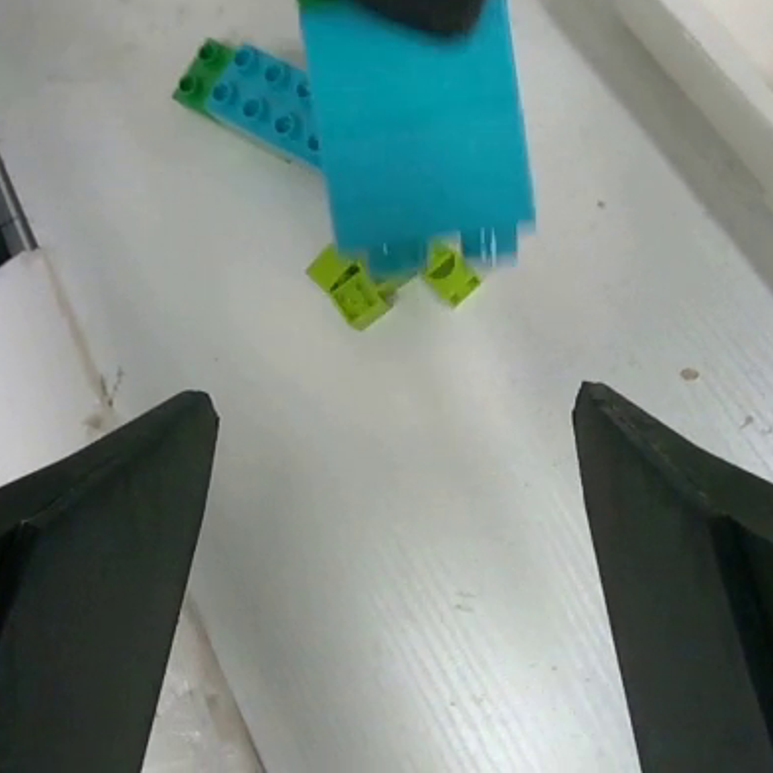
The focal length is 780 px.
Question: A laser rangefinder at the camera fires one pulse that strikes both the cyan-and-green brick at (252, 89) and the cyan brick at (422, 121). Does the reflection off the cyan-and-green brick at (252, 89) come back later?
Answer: Yes.

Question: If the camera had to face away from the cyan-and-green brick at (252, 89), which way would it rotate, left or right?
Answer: Right.

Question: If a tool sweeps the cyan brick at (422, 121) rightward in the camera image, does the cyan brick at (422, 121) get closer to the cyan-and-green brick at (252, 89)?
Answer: No.

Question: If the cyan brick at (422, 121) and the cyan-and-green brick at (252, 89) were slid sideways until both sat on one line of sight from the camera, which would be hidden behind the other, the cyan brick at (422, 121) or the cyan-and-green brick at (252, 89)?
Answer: The cyan-and-green brick.

